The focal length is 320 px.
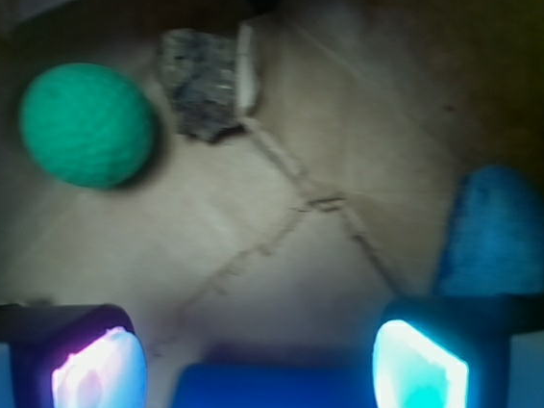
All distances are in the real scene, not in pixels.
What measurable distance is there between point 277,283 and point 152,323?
0.161 feet

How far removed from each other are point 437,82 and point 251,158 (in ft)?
0.263

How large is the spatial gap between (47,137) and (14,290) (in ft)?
0.218

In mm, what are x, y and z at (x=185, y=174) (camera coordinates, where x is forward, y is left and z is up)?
(126, 35, 12)

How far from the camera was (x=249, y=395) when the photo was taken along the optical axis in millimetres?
86

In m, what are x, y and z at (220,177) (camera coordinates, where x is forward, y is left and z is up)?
(0.126, 0.020, 0.011)

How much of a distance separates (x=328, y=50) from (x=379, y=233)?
7.9 centimetres

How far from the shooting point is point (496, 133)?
124 mm

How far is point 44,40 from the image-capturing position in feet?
0.331

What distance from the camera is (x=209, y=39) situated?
0.367 feet

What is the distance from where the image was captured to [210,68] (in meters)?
0.112

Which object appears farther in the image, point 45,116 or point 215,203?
point 215,203

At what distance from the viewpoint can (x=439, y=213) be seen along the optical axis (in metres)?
0.126

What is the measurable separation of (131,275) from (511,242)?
0.434 ft

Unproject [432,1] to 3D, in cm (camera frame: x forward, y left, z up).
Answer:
(11.8, -6.1, 7.6)

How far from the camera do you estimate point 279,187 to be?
126 millimetres

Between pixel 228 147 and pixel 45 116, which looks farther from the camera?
pixel 228 147

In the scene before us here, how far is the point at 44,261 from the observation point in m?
0.116

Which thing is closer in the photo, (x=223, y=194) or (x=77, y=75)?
(x=77, y=75)

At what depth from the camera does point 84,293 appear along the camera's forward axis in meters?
0.114

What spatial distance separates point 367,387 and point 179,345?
2.59 inches
